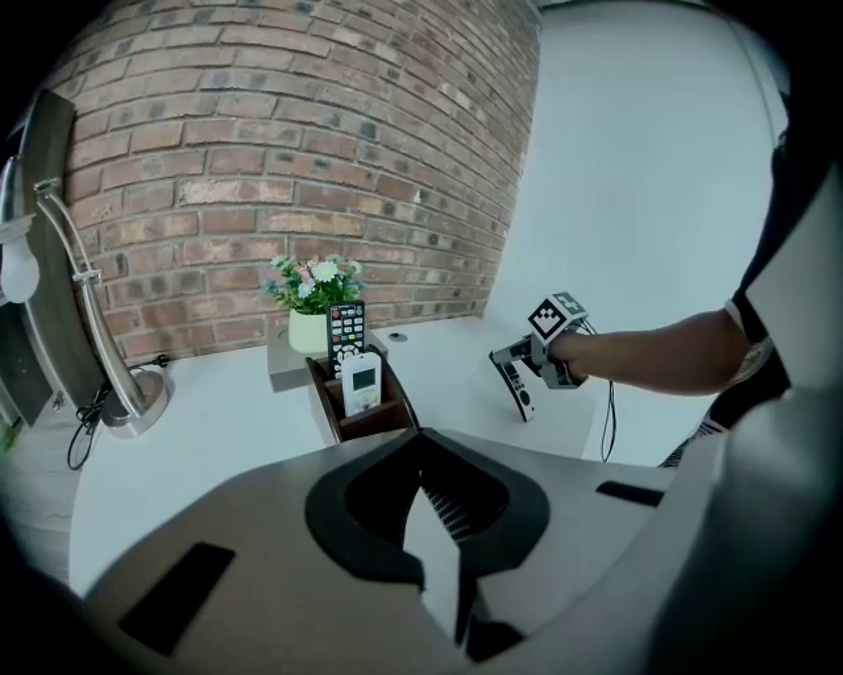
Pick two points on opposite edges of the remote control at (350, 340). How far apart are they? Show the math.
True size ≈ 4.7 cm
Edge pixels: (328, 340), (364, 340)
Size in the image = 364 - 328 = 36 px
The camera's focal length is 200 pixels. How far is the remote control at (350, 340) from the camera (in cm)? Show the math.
Distance = focal length × true size / size in the image = 200 × 4.7 / 36 = 26.1 cm
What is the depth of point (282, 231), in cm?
34.4
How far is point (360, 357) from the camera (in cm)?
22.8
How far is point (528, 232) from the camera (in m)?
0.753
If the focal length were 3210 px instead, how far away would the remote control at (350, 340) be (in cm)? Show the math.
Distance = focal length × true size / size in the image = 3210 × 4.7 / 36 = 419.1 cm
